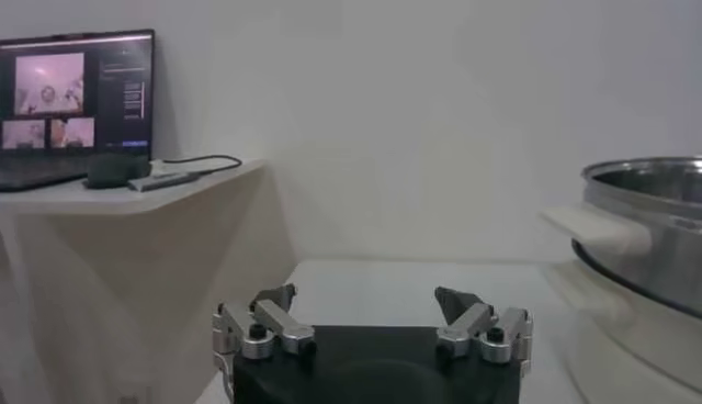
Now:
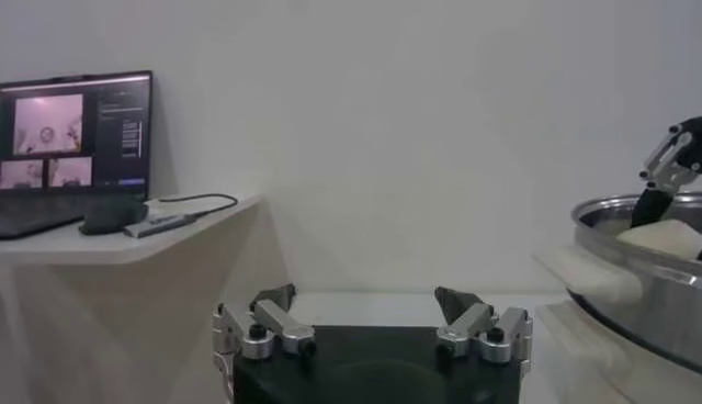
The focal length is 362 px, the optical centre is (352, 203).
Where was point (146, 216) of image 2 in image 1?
[149, 174]
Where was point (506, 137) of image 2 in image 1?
[515, 104]
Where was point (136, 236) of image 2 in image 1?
[140, 190]
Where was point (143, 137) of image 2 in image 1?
[145, 99]
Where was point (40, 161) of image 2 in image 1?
[42, 122]
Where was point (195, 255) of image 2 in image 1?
[198, 219]
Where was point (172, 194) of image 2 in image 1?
[176, 157]
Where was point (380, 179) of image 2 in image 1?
[385, 145]
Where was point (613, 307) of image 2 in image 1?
[620, 260]
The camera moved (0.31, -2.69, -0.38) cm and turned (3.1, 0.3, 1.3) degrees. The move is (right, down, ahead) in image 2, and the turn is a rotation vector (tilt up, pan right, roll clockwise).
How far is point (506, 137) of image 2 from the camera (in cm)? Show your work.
In image 1: (515, 104)
Lens distortion: small
Without the rotation = (515, 104) rotated by (-3.1, -0.3, -1.3) degrees = (509, 121)
Shift in y = 121 − 137 = -16 px
Pixels from centre = 121 − 203 = -82 px
Depth = (focal length × move down − pixels from centre × move ahead) / shift = (362 × (-2.69) − (-82) × (-0.38)) / (-16) = (-973.78 − 31.16) / (-16) = -1004.94 / (-16) = 62.8 cm
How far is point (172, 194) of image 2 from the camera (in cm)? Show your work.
In image 1: (176, 157)
Lens distortion: small
Without the rotation = (176, 157) rotated by (-3.1, -0.3, -1.3) degrees = (174, 181)
Shift in y = 181 − 194 = -13 px
Pixels from centre = 181 − 203 = -22 px
Depth = (focal length × move down − pixels from centre × move ahead) / shift = (362 × (-2.69) − (-22) × (-0.38)) / (-13) = (-973.78 − 8.36) / (-13) = -982.14 / (-13) = 75.5 cm
